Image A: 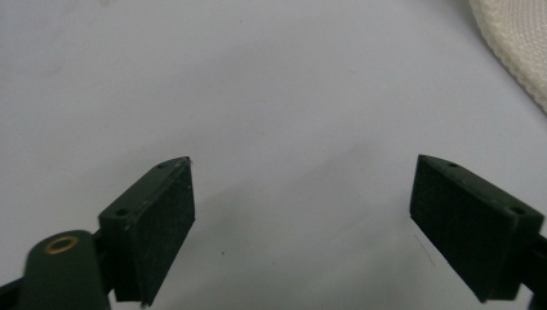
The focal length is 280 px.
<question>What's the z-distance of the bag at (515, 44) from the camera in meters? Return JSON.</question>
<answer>{"value_m": 0.142}</answer>
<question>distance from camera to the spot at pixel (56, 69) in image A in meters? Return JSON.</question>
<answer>{"value_m": 0.152}</answer>
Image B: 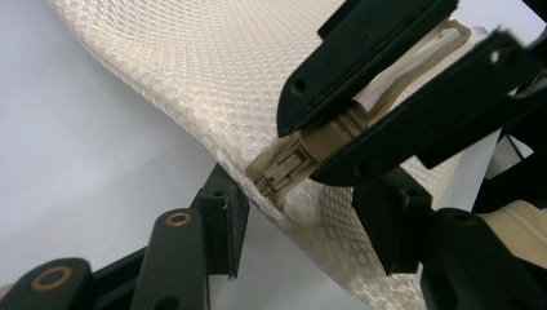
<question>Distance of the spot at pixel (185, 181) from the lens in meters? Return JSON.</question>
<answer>{"value_m": 0.118}</answer>
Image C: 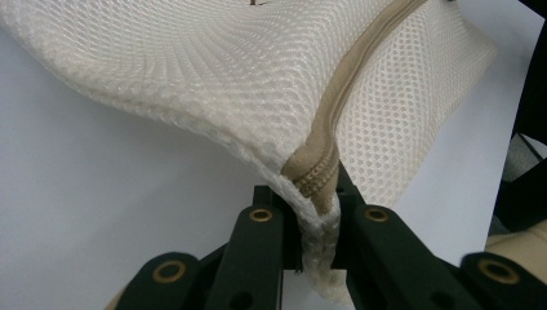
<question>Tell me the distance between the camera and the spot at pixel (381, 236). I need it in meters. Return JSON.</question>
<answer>{"value_m": 0.062}</answer>
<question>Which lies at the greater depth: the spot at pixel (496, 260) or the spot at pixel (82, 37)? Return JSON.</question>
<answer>{"value": "spot at pixel (82, 37)"}</answer>
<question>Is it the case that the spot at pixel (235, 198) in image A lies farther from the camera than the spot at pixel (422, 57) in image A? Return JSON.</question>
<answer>{"value": false}</answer>
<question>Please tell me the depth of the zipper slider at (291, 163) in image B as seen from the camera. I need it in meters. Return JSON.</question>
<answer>{"value_m": 0.071}</answer>
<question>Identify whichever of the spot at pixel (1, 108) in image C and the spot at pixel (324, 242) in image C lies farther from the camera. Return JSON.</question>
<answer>{"value": "spot at pixel (1, 108) in image C"}</answer>
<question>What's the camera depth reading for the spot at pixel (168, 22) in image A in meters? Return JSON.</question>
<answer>{"value_m": 0.161}</answer>
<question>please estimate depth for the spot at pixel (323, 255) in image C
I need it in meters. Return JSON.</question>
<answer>{"value_m": 0.081}</answer>
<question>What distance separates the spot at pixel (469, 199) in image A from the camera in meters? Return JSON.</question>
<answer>{"value_m": 0.070}</answer>
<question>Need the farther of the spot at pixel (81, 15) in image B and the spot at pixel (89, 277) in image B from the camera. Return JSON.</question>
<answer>{"value": "spot at pixel (81, 15) in image B"}</answer>
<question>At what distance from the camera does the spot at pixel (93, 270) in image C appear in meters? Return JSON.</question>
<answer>{"value_m": 0.106}</answer>
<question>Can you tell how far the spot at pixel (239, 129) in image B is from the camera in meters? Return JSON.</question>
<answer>{"value_m": 0.086}</answer>
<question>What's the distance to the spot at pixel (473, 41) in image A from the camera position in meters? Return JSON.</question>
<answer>{"value_m": 0.150}</answer>
